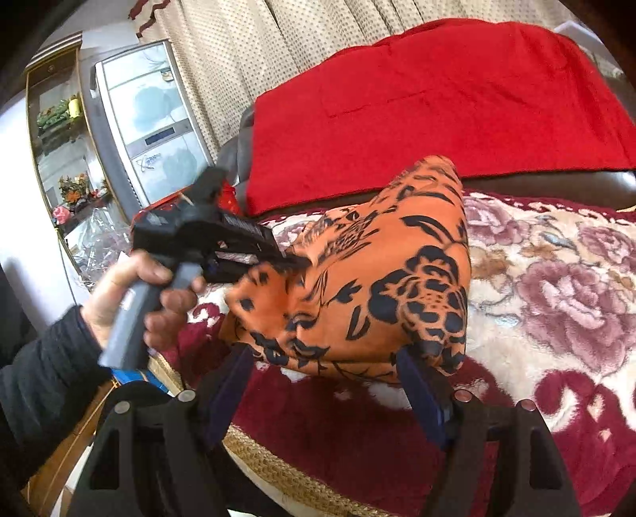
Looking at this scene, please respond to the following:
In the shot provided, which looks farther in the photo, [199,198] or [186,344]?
[186,344]

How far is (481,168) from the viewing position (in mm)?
411

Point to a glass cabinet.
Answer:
[60,131]

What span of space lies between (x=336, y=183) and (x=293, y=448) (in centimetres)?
62.0

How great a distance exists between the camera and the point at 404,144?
0.51 metres

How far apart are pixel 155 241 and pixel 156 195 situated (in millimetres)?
1135

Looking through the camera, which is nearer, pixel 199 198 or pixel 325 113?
pixel 199 198

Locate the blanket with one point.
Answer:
(557, 278)

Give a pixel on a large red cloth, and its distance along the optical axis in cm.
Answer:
(437, 103), 44.1 cm

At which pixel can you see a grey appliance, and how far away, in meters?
[147, 123], 0.814 meters

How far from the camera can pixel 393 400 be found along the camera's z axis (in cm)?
15.7

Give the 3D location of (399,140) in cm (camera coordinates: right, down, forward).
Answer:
(19.5, -33.4, 51.9)

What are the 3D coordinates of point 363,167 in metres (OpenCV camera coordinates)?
(0.110, -0.282, 0.588)

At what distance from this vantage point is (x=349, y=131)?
59.5cm

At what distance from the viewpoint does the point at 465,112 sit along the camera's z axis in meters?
0.40

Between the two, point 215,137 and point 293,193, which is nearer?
point 293,193

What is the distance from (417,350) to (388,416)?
77 mm

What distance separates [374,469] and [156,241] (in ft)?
0.74

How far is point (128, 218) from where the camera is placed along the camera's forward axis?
3.445 feet

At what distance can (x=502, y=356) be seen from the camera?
143 millimetres

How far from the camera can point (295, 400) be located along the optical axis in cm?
18.7

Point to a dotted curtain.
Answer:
(278,44)
